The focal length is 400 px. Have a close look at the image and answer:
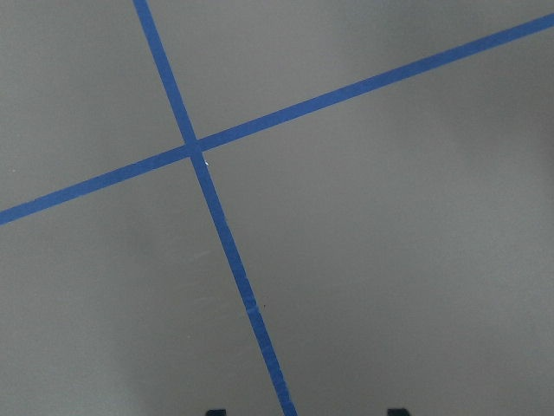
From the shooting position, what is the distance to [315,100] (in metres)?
0.323

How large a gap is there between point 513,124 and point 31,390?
0.450m

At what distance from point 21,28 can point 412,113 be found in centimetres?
32.0

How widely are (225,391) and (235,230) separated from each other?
13.3 cm

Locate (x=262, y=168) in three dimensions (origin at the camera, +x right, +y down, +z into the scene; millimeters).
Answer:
(-12, -33, 324)

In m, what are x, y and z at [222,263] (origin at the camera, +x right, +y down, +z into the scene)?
(-0.045, 0.044, 0.326)

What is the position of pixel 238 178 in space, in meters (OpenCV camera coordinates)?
(-0.031, -0.025, 0.324)

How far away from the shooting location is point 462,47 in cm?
32.4

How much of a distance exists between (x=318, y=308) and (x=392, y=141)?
0.487 ft

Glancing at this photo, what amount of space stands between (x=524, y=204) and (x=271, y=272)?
0.214m

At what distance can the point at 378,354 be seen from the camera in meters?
0.330

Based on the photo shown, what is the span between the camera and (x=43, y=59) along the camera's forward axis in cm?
31.8

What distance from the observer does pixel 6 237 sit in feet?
1.058

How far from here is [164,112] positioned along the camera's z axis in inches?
12.63

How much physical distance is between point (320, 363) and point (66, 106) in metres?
0.292

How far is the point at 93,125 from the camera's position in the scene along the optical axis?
320 mm

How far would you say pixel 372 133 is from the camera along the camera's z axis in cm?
32.5

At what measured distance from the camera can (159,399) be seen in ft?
1.079
